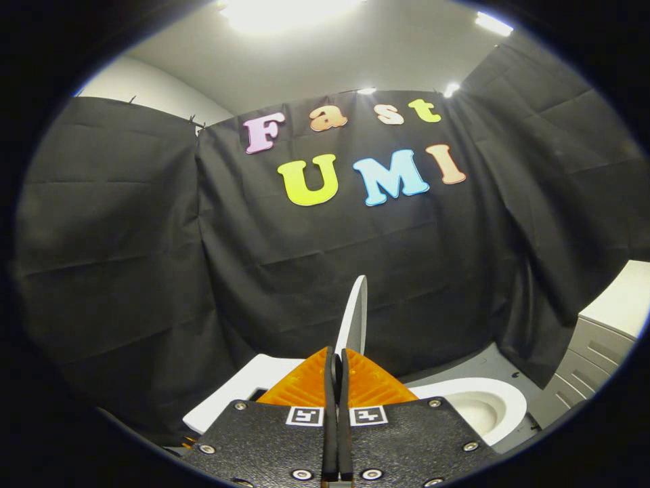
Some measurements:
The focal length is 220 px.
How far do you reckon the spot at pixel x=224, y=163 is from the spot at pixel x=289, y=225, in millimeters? 583 millimeters
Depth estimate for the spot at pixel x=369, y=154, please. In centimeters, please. 104.3 centimeters
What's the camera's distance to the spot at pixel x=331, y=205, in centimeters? 105.4 centimeters
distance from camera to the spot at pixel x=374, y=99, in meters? 1.061 meters
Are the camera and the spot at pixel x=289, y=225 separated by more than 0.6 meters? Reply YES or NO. YES
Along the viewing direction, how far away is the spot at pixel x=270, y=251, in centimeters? 102.8 centimeters
